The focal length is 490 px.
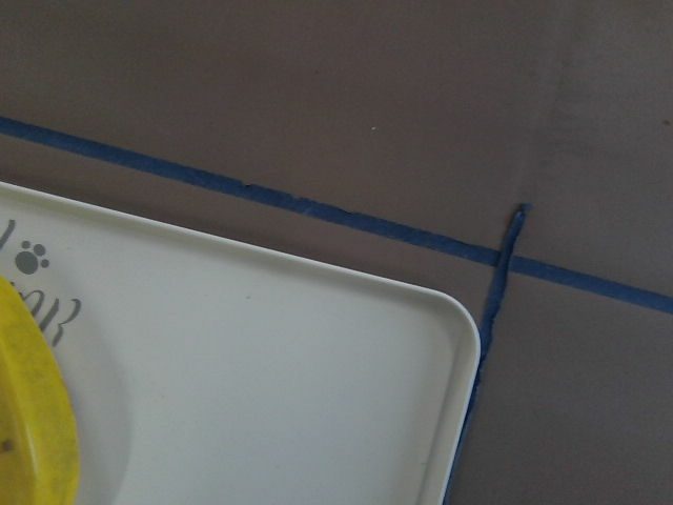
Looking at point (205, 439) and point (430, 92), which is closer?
point (205, 439)

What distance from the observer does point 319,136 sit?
300 millimetres

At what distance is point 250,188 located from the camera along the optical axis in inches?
11.68

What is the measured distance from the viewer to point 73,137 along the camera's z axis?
29.4 centimetres

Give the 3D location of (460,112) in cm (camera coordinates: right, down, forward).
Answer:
(7.7, -8.9, 30.5)

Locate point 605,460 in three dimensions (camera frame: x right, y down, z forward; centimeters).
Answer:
(16.3, 12.4, 29.6)

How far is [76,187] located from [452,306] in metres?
0.234

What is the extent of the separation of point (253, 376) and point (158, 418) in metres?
0.060

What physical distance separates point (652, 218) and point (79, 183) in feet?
1.156

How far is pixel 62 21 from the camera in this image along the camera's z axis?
0.298 metres

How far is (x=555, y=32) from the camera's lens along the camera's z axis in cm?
31.0

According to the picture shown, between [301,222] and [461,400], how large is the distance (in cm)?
14.1

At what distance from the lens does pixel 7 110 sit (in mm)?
293

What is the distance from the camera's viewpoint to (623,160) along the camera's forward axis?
12.08 inches

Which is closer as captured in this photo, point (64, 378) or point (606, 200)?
point (64, 378)

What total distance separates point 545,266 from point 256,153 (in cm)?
19.0

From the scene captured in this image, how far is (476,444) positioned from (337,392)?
0.294 ft

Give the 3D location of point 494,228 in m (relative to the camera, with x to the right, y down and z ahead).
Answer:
(0.097, -0.016, 0.301)

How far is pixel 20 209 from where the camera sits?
288mm

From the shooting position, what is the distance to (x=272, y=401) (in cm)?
28.7
